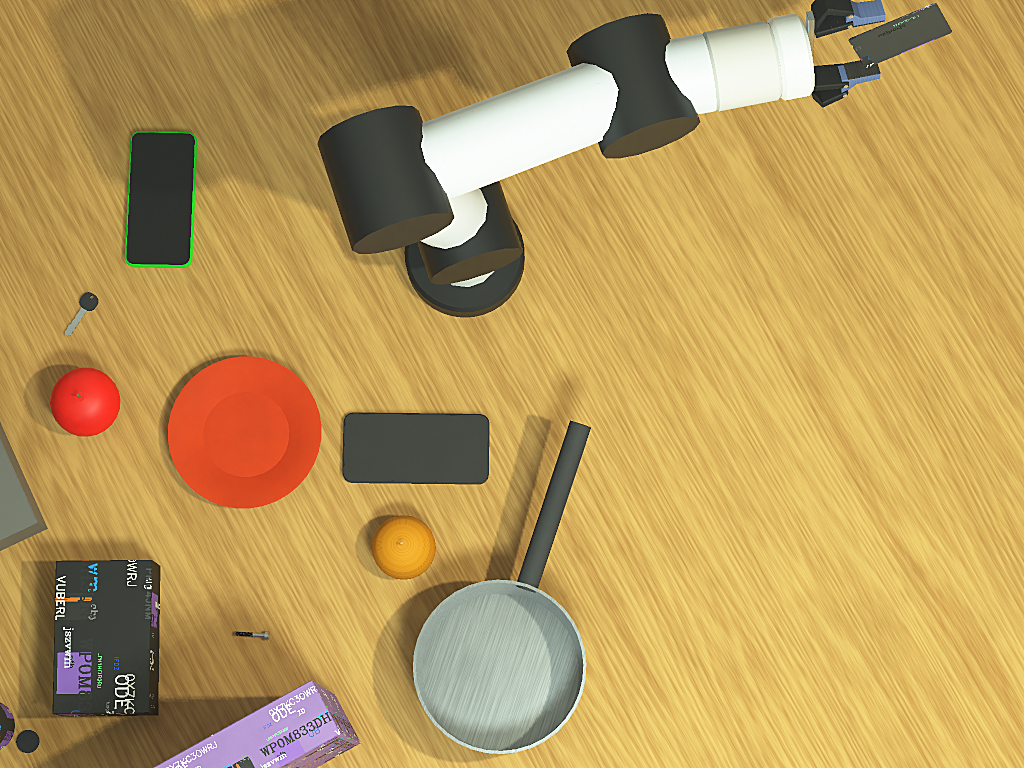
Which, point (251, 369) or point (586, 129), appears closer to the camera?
point (586, 129)

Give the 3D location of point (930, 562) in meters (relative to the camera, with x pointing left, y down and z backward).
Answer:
(-0.428, 0.183, -2.550)

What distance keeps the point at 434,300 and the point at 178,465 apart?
1.024 ft

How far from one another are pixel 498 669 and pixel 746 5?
0.75m

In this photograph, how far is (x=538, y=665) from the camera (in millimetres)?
2531

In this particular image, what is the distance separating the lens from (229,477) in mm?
2565

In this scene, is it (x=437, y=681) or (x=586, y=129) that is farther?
(x=437, y=681)

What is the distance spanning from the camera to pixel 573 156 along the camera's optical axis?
8.618ft

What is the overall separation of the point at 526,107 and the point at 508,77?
1.424ft

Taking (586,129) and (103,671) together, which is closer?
(586,129)

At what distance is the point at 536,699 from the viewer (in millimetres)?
2525

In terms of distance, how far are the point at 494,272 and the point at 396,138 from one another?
0.42m

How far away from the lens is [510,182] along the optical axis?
262.2 cm

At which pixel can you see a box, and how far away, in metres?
[106, 638], 2.482 metres

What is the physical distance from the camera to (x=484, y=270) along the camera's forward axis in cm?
244.4

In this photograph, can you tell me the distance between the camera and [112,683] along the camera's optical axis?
97.41 inches

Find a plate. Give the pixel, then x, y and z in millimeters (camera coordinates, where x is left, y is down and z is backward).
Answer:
(244, 432), at (276, 50, -2575)

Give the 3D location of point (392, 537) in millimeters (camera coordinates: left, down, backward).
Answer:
(120, 154, -2500)

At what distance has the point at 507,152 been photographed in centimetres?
220.8
